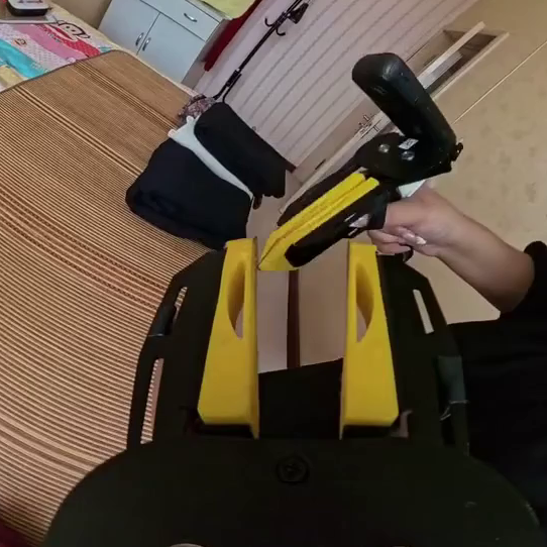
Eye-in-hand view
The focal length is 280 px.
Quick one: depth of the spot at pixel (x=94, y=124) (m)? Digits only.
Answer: 0.824
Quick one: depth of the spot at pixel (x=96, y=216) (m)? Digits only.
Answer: 0.708
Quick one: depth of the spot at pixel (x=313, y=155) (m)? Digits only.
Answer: 3.238
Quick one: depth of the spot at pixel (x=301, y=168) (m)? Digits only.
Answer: 3.396
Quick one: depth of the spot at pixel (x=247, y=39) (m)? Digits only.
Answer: 2.161
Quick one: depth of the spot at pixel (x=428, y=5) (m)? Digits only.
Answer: 1.725
